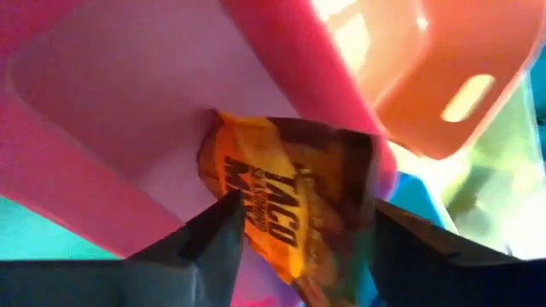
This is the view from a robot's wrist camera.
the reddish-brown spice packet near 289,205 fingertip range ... 6 millimetres.
